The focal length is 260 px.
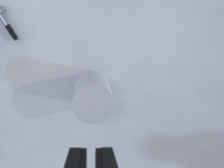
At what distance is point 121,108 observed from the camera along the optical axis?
0.281 m

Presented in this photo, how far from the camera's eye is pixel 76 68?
10.48 inches

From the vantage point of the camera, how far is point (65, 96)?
27.2 cm

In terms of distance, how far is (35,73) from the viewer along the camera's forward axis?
26.4cm

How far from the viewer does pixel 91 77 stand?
24.3cm
